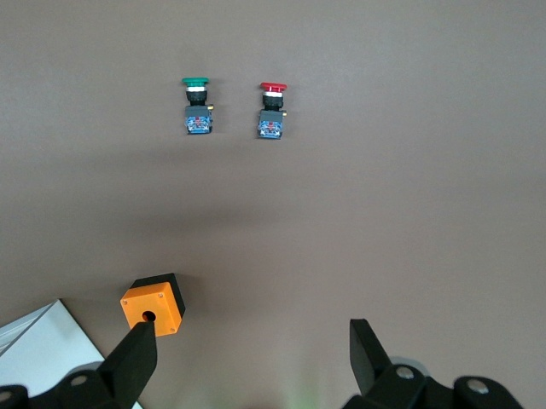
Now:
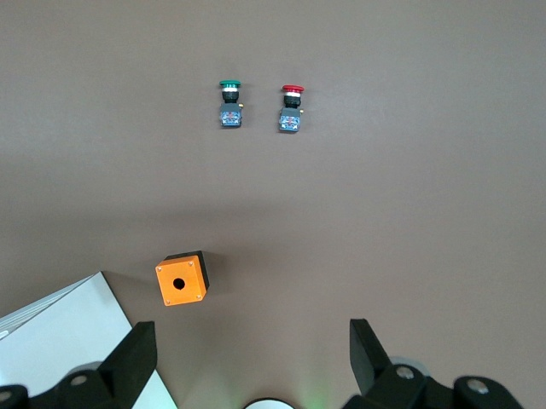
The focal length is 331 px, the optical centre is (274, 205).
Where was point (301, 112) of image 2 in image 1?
[284, 115]
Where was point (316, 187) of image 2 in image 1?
[302, 200]
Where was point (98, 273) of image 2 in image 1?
[56, 301]
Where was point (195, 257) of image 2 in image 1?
[167, 285]
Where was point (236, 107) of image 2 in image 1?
[205, 111]
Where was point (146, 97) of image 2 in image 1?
[92, 97]
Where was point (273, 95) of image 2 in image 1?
[250, 92]
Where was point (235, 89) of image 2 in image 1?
[202, 88]
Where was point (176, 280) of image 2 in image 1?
[145, 313]
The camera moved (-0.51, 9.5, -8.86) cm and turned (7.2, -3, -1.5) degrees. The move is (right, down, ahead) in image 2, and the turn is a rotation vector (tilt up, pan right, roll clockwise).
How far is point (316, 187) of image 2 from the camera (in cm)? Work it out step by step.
In image 1: (302, 200)
Lens distortion: small
Without the rotation = (302, 200) rotated by (-7.2, 3, 1.5) degrees = (319, 243)
Disparity in y = 243 - 187 = 56 px
Pixels from centre = 243 - 205 = 38 px
Depth = (focal length * move down - pixels from centre * move ahead) / disparity = (331 * 9.5 - 38 * (-8.86)) / 56 = (3144.5 - (-336.68)) / 56 = 3481.18 / 56 = 62.2 cm
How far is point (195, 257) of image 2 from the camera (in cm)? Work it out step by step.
In image 1: (167, 285)
Lens distortion: small
Without the rotation = (167, 285) rotated by (-7.2, 3, 1.5) degrees = (179, 326)
Disparity in y = 326 - 257 = 69 px
Pixels from centre = 326 - 205 = 121 px
Depth = (focal length * move down - pixels from centre * move ahead) / disparity = (331 * 9.5 - 121 * (-8.86)) / 69 = (3144.5 - (-1072.06)) / 69 = 4216.56 / 69 = 61.1 cm
